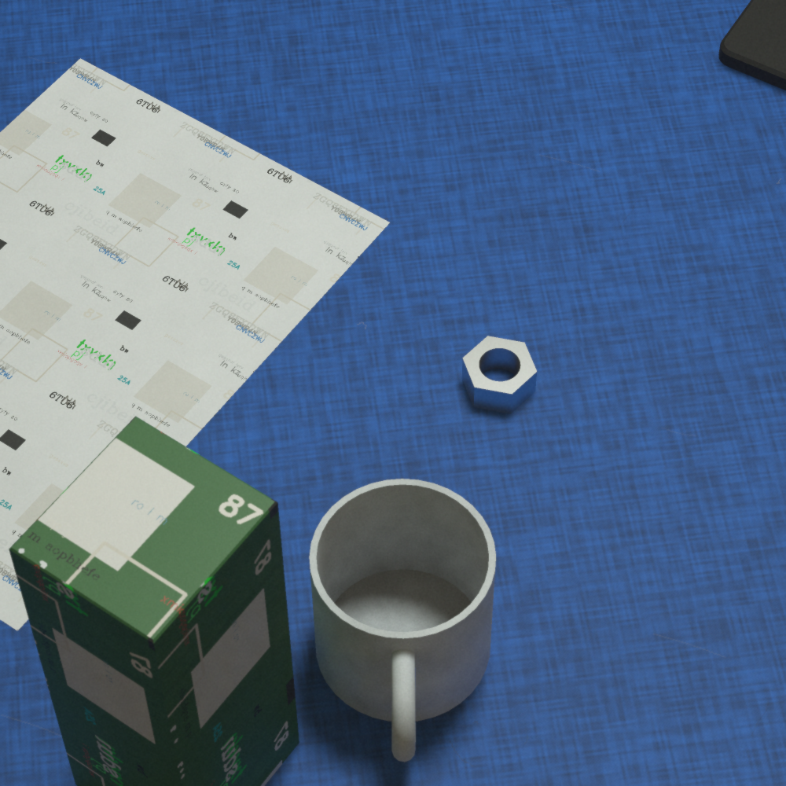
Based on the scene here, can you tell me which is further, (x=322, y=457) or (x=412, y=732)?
(x=322, y=457)

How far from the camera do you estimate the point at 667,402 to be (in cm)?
106.1

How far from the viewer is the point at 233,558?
78.5cm

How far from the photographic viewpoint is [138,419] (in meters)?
0.817

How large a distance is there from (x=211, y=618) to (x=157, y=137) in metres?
0.436

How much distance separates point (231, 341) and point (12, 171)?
16.7 cm

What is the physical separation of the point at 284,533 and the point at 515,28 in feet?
1.162

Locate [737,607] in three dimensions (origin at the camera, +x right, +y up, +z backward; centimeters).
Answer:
(15.8, -9.9, -99.3)

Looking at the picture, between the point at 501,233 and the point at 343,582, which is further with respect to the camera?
the point at 501,233

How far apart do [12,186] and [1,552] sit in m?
0.228

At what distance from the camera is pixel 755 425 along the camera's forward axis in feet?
3.453

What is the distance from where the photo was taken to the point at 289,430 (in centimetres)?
105.2

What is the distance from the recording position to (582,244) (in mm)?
1120

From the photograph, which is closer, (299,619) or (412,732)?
(412,732)

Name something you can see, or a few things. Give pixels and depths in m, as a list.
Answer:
- nut [503,359]: 1.067 m

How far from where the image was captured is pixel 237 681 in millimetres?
851

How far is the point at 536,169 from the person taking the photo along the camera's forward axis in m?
1.151

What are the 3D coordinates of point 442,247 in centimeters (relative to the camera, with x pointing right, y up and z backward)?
(2.5, 7.5, -111.9)
